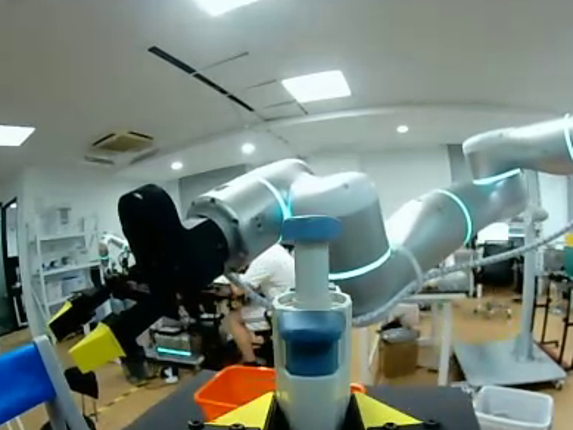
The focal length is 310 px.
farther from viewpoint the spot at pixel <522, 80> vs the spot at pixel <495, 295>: spot at pixel <495, 295>
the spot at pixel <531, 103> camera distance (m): 2.9
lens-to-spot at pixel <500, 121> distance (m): 3.4
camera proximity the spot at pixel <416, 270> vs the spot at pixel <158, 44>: spot at pixel <416, 270>
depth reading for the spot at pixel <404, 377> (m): 2.0
